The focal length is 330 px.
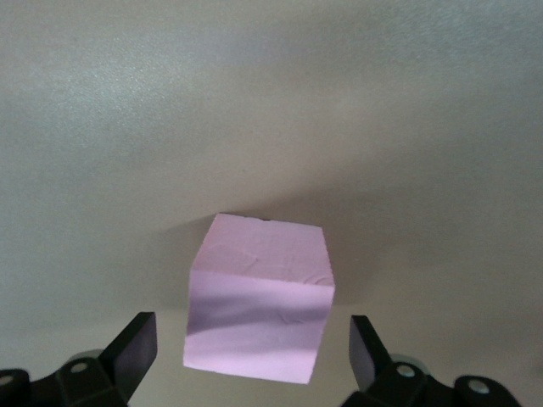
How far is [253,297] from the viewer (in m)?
0.145

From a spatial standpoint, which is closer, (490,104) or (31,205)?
(490,104)

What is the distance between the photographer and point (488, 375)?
9.45 inches

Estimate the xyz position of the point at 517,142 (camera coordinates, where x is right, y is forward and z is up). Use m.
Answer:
(0.129, 0.173, 0.035)

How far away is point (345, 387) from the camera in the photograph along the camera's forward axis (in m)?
0.249

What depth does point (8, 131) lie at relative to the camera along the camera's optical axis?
0.179 metres

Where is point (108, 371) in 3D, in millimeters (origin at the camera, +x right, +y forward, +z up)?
(-57, 111, -56)

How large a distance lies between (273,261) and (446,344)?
6.24 inches

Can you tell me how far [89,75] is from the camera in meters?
0.166

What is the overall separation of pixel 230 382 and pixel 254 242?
5.67 inches

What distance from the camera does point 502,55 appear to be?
0.515ft

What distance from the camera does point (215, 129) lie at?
175mm

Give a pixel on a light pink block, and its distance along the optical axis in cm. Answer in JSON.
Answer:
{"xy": [260, 297], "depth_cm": 14.5}

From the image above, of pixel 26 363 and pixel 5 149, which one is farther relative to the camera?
pixel 26 363

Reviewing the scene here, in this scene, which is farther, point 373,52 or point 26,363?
point 26,363

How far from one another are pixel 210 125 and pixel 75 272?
137mm

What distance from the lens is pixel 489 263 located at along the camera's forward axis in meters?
0.202

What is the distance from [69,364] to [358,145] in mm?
156
